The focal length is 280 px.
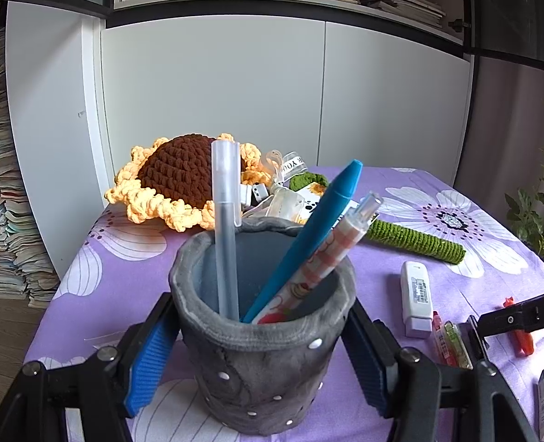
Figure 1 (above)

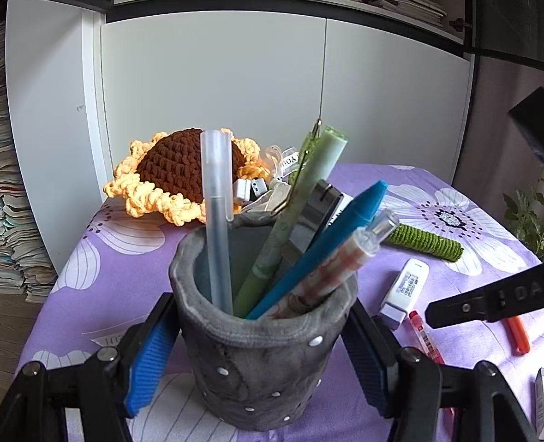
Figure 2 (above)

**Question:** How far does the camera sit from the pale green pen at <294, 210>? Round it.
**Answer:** 10 cm.

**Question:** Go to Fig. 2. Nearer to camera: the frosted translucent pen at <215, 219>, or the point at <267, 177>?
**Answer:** The frosted translucent pen at <215, 219>.

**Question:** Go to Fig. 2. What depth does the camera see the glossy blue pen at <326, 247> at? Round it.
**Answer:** 9 cm.

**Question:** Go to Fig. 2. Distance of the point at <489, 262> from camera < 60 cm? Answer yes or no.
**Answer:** Yes.

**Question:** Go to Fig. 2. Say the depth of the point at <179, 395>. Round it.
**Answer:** 14 cm.

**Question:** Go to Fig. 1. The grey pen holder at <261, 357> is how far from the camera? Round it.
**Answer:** 8 cm.

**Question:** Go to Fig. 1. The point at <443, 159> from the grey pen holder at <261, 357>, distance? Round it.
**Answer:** 94 cm.

